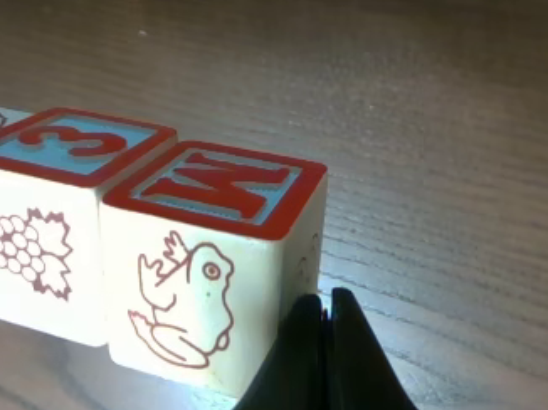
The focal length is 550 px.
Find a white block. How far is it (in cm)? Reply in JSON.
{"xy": [31, 175], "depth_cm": 8.6}
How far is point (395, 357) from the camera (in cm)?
22.2
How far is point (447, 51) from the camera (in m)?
0.215
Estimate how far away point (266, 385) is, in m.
0.064
